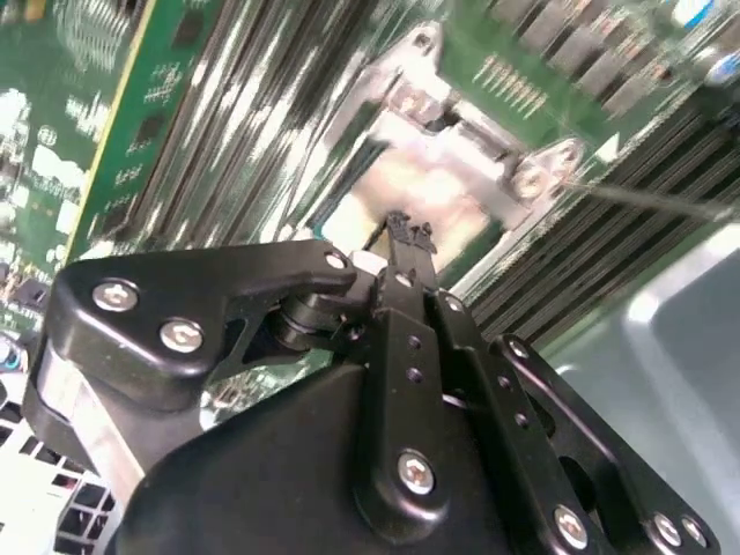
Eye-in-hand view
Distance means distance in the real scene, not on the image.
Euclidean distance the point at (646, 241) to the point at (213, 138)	149 mm
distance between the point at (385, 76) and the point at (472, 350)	79 mm
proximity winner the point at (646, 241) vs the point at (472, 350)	the point at (472, 350)
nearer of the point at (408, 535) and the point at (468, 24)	the point at (408, 535)
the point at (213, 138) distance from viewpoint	140 mm
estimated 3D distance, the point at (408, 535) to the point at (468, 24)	120 mm
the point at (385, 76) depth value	128 mm
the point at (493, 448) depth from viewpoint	79 mm
